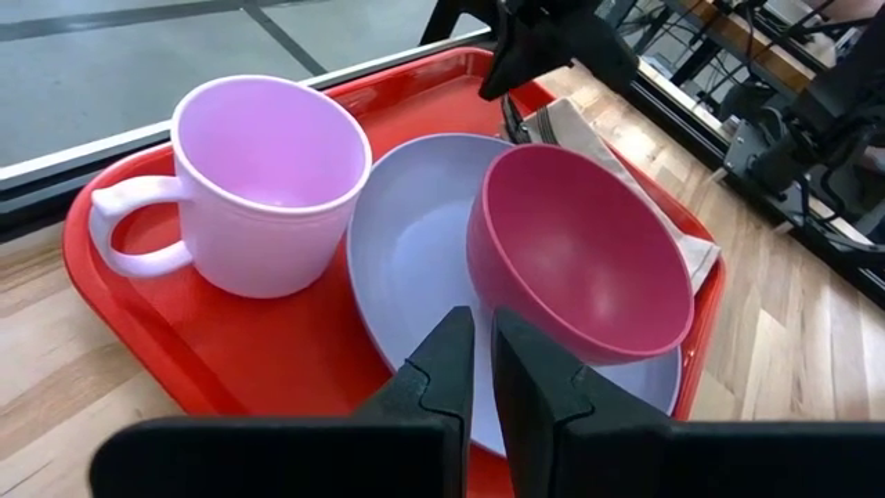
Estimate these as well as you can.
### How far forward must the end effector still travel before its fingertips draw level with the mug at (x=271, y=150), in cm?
15.8

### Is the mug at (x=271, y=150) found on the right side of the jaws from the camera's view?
no

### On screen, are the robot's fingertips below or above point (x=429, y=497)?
above

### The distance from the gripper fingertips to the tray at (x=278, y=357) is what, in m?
0.171

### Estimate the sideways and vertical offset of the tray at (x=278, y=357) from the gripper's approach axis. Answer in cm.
left: 10.1, down: 8.0

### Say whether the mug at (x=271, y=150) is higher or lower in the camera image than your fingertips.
higher

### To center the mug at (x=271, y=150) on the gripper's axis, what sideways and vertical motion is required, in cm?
left: 10.8, up: 2.4

